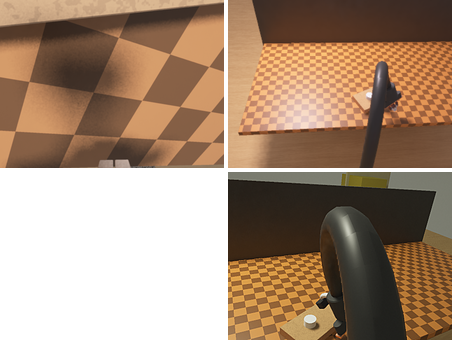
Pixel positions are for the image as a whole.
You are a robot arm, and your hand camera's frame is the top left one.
What distance separates the surface at (130, 74) from the surface at (163, 95)? Report lengths in mm.
37
What's the z-distance of the surface at (163, 95) from the camera? Report lengths in mm.
157
If I'm looking through this camera, how far away is the surface at (58, 38)? Report lengths in mm.
107
Compute the depth of the surface at (20, 129) in camera coordinates. Report lengths in mm.
134
From this vantage point, how far off is the surface at (130, 74)? Report lengths in mm.
135
Say the depth of the surface at (186, 164). Report lengths in mm.
237
Using depth, how far is the surface at (58, 38) from the surface at (20, 129)? Report lengths in mm.
66
